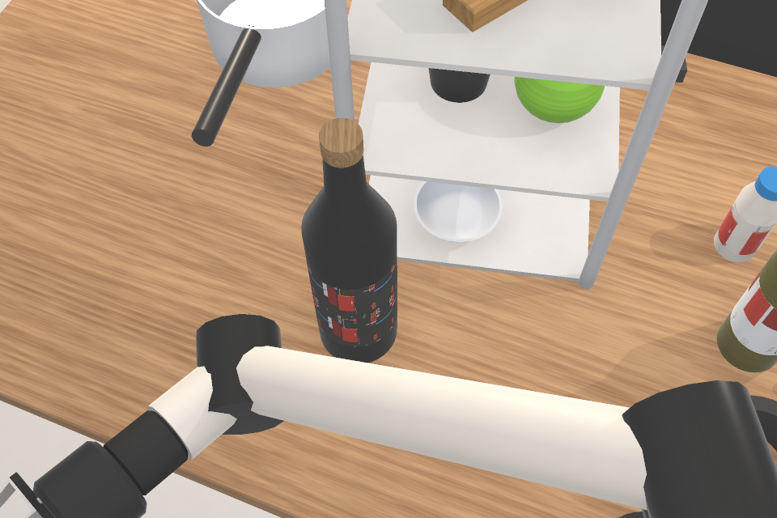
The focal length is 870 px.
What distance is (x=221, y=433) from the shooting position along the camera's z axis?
0.67 m

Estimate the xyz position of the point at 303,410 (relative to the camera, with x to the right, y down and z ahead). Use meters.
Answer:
(-0.060, 0.107, 0.614)

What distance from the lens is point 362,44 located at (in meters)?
0.65

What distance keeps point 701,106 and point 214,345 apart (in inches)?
24.78

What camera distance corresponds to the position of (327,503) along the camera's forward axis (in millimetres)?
765

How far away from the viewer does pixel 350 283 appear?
693mm

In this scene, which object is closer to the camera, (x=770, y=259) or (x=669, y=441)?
(x=669, y=441)

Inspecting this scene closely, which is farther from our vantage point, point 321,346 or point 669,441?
point 321,346

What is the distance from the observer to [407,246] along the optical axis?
35.07 inches

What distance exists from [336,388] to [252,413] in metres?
0.11

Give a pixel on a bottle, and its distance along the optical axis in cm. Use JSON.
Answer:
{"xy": [351, 251], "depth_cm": 66.2}

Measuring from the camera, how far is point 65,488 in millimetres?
599

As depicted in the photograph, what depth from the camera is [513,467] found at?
1.666 feet

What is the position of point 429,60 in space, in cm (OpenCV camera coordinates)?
(3.0, -14.5, 63.7)

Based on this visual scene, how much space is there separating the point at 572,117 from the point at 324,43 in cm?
34.5

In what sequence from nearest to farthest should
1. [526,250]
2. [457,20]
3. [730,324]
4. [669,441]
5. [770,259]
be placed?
[669,441] < [457,20] < [770,259] < [730,324] < [526,250]

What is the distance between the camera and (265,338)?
26.92 inches

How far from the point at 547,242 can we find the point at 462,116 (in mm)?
178
